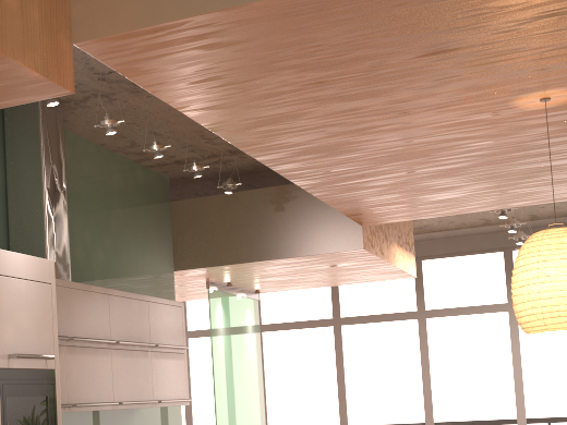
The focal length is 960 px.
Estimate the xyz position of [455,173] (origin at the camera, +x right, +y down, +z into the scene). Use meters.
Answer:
(0.99, -0.21, 5.82)

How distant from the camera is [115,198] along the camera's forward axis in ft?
22.7

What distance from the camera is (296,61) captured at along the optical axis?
12.2ft

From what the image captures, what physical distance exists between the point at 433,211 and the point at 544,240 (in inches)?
108

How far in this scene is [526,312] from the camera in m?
4.22

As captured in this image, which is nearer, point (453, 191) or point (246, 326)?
point (453, 191)

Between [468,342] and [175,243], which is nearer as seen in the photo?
[175,243]

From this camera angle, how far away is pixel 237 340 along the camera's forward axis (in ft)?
29.7

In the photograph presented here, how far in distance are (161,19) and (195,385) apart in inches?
372

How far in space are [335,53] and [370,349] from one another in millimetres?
8298

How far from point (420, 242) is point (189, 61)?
829 cm

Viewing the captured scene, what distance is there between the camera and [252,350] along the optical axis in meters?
9.41

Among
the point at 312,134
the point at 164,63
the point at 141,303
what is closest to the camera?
the point at 164,63

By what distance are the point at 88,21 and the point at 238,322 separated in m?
6.04

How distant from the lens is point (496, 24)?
354 cm

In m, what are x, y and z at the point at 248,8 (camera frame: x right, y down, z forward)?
(-0.12, -0.65, 3.19)

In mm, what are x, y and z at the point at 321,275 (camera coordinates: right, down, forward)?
(332, 560, 8639)

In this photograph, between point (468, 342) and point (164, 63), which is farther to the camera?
point (468, 342)

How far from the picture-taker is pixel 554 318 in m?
4.13

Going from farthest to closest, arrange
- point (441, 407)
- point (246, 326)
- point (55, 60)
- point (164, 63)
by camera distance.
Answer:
point (441, 407), point (246, 326), point (164, 63), point (55, 60)

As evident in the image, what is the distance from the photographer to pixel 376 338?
11630 millimetres

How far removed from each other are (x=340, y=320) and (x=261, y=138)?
24.0 ft

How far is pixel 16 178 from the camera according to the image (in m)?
5.52
